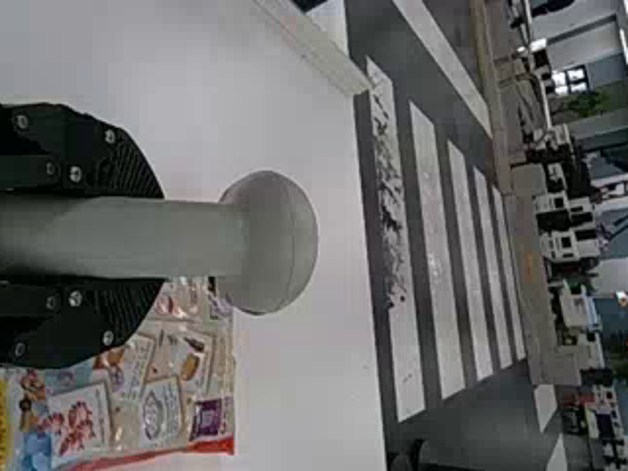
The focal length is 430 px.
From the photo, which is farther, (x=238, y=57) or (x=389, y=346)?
(x=389, y=346)

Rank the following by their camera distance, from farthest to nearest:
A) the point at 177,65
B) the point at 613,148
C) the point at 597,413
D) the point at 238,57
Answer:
1. the point at 597,413
2. the point at 613,148
3. the point at 238,57
4. the point at 177,65

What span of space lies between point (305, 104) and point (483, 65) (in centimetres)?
677.5

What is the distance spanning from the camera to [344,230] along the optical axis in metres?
0.623

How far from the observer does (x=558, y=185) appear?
818.7cm

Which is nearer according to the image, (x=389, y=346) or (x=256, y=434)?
(x=256, y=434)

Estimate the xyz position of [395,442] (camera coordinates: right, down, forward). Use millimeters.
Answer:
(429, 1100, 2276)

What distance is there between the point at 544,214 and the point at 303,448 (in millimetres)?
9072

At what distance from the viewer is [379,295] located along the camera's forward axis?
2.394 m

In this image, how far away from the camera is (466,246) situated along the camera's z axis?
4.073 metres

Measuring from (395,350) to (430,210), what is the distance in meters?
1.336

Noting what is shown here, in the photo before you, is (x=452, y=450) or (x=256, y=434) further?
(x=452, y=450)

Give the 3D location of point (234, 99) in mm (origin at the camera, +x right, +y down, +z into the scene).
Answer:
(-88, -151, 467)

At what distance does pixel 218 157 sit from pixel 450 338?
10.432 ft

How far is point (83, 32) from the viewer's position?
1.088 ft

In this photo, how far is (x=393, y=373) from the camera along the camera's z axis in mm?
2379

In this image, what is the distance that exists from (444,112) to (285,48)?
4014 mm

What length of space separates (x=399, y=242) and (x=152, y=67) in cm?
247.8

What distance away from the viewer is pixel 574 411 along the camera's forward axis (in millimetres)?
8425

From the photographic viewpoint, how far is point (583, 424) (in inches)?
330.25

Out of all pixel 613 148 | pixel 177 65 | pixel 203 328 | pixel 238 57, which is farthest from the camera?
pixel 613 148

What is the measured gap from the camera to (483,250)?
183.59 inches

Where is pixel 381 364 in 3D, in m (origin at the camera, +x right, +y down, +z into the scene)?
(0.357, 0.686, 2.290)
